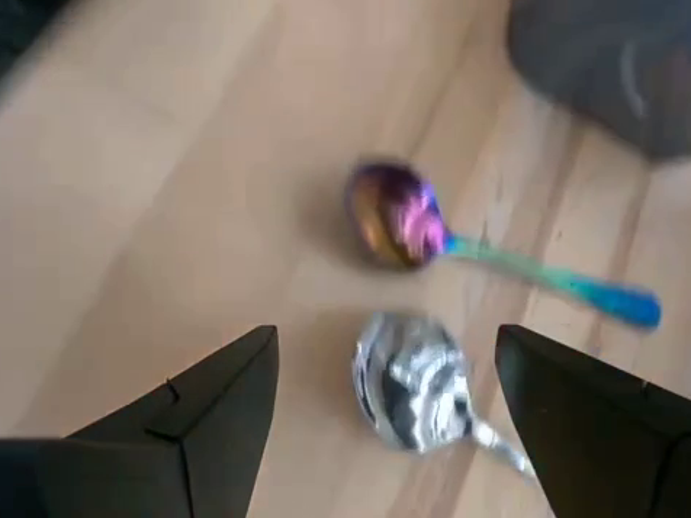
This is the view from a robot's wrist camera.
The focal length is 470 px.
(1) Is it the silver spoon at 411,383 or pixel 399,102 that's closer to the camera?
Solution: The closer one is the silver spoon at 411,383.
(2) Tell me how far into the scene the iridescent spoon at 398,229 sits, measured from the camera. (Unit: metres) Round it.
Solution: It's roughly 0.15 metres from the lens.
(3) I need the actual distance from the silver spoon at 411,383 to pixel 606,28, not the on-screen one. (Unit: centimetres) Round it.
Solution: Around 14 centimetres.
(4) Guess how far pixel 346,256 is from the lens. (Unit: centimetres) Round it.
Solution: Looks like 16 centimetres.
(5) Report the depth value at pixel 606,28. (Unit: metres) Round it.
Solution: It's 0.16 metres away.
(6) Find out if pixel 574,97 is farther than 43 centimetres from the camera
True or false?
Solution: False
